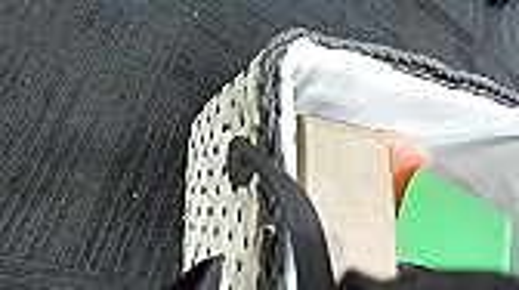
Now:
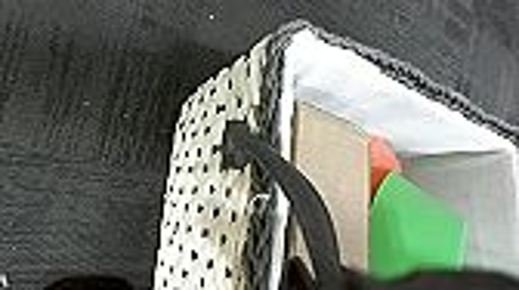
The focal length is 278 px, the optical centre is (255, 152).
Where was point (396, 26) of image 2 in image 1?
hidden
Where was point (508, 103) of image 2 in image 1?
out of view
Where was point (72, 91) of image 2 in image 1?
[61, 157]
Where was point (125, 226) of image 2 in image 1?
out of view
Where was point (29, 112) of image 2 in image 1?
out of view
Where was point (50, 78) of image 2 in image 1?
[33, 138]
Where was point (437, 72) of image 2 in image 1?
hidden
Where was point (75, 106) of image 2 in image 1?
[61, 179]
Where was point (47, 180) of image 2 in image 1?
out of view
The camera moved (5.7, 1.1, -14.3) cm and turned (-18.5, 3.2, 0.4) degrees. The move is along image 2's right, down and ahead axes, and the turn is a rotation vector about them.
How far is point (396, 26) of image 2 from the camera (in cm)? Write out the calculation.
Same point in image 1: hidden, so can't triangulate
Depth ≈ 68.3 cm
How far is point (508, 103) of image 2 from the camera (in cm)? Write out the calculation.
Same point in image 1: out of view, so can't triangulate
Depth ≈ 103.0 cm
